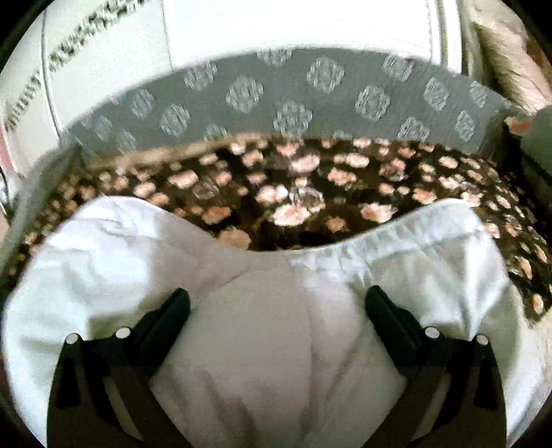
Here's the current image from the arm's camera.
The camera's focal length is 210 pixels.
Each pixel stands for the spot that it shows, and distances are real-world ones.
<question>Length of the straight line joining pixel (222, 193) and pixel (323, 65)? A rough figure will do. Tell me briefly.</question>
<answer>About 0.36 meters.</answer>
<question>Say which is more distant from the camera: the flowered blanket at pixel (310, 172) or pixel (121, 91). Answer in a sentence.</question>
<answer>My answer is pixel (121, 91).</answer>
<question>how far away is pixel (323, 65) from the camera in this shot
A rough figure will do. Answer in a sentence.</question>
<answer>It's 0.35 meters away.</answer>
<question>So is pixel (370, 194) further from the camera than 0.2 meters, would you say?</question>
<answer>yep</answer>
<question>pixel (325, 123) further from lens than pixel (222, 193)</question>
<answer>yep</answer>
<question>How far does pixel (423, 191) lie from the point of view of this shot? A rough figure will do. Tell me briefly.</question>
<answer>Around 0.27 meters.</answer>
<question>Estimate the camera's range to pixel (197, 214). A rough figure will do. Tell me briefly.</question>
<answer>Roughly 0.29 meters.</answer>
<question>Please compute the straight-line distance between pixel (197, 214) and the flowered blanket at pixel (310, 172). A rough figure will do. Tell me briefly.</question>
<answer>Best guess: 0.18 meters.</answer>
